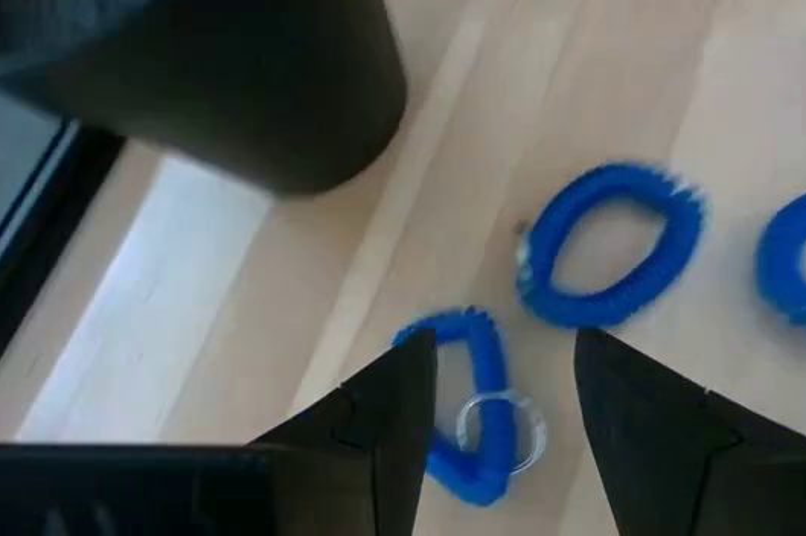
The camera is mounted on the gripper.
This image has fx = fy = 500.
Q: Which side edge, left or right, could the blue coiled keychain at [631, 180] reach with the shorter sideways trip?
A: right
Q: If the gripper swept sideways toward the blue coiled keychain, which of its sides, right or left, would the gripper reach last, as seen from the camera?
A: right
Q: If you convert top-origin pixel y to y-up coordinates using y' = height - y, which has the larger y', the blue coiled keychain or the blue coil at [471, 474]?
A: the blue coiled keychain
